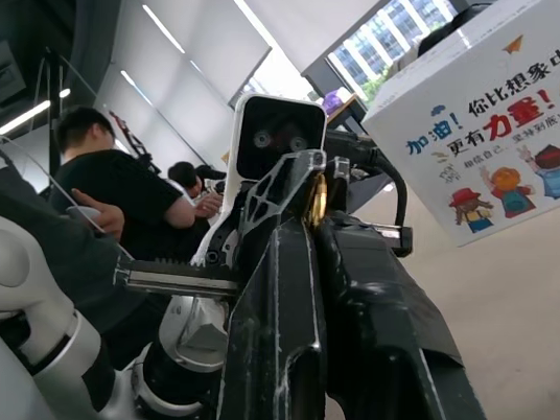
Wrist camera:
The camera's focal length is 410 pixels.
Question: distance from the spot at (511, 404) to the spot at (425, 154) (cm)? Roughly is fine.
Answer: Close to 19 centimetres.

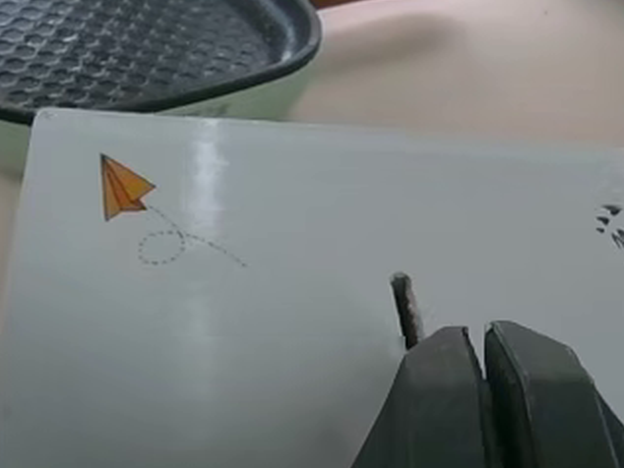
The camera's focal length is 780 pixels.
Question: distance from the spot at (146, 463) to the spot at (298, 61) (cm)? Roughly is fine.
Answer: Close to 27 centimetres.

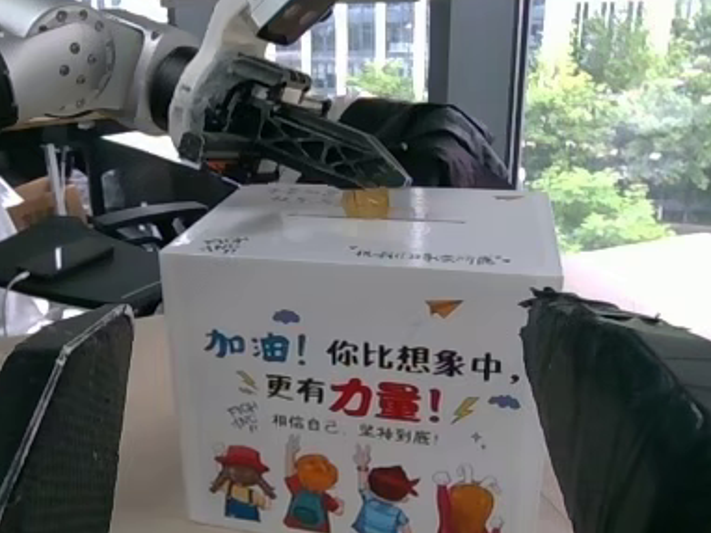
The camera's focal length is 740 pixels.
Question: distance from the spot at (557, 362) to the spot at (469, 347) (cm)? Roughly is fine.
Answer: Close to 21 centimetres.

